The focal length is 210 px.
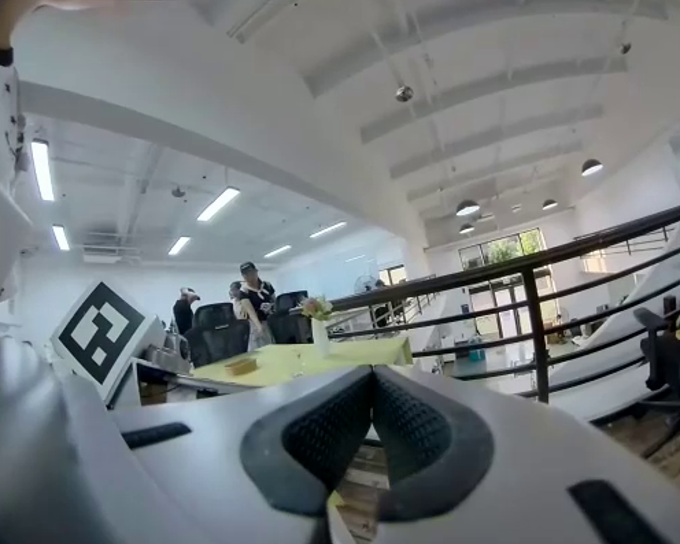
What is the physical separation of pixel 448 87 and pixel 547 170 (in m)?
4.56

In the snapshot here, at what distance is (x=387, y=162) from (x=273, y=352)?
451.7 cm

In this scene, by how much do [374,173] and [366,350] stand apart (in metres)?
3.71

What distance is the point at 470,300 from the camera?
21.583ft

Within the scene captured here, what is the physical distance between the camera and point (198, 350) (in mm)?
1299

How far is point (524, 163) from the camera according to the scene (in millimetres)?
3693

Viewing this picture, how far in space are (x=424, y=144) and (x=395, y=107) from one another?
131.2 centimetres

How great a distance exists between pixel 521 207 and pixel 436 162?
148.44 inches

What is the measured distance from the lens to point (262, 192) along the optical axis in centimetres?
453.0

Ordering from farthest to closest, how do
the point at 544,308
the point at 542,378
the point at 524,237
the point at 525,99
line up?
the point at 524,237 → the point at 544,308 → the point at 525,99 → the point at 542,378

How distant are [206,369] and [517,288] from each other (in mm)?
8183

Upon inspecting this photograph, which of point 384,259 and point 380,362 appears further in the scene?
point 384,259

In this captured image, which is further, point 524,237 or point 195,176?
point 524,237

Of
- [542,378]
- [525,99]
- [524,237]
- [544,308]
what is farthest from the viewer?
[524,237]

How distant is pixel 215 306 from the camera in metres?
1.42

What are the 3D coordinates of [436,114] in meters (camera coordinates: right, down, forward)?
(1.643, -2.839, 2.864)

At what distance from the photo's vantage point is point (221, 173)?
11.925 ft

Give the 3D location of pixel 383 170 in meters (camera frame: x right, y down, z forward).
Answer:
(0.917, -2.263, 4.215)

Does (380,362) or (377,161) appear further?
(377,161)

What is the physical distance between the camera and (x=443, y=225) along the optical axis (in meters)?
6.68

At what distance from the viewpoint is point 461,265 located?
632.9 cm

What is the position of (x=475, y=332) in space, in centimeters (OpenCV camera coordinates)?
(488.8, 228.1, 644.7)

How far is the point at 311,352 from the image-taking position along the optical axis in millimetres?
1126
